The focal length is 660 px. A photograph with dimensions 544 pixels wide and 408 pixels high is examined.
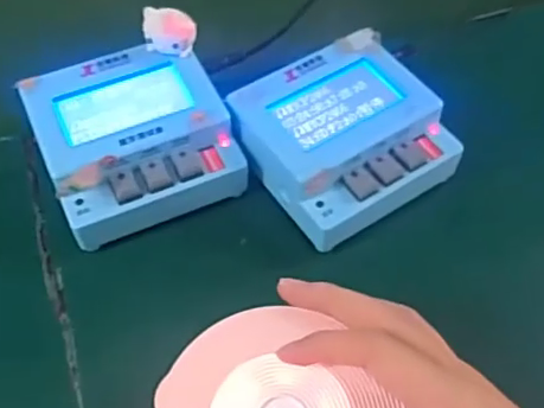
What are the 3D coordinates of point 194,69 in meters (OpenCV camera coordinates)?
(-0.045, -0.079, 0.391)

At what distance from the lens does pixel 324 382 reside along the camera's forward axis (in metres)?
0.28

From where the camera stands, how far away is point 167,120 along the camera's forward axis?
0.36 meters

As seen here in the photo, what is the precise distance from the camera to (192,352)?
285 millimetres

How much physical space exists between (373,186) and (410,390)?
13.5cm

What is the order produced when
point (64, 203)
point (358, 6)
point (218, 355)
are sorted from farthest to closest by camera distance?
point (358, 6), point (64, 203), point (218, 355)

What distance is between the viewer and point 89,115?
37.2 cm

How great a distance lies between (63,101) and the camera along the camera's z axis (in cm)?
37.7

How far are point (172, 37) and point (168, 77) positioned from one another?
0.02 meters

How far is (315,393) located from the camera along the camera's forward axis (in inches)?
10.85

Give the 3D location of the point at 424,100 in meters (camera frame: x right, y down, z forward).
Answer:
(0.087, -0.059, 0.378)

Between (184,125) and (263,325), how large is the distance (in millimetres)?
129

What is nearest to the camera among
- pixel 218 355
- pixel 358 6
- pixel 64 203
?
pixel 218 355

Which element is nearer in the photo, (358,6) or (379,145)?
(379,145)

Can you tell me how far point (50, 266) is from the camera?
14.41 inches

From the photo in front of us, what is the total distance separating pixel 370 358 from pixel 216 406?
68mm

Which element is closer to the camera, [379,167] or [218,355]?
[218,355]

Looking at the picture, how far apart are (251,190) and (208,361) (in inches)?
5.36

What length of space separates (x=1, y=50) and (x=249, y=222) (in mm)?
379

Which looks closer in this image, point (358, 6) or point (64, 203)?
point (64, 203)

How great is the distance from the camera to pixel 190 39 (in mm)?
382

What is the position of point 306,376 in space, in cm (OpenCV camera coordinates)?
(1.5, 7.3, 27.8)

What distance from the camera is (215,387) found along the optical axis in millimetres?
277
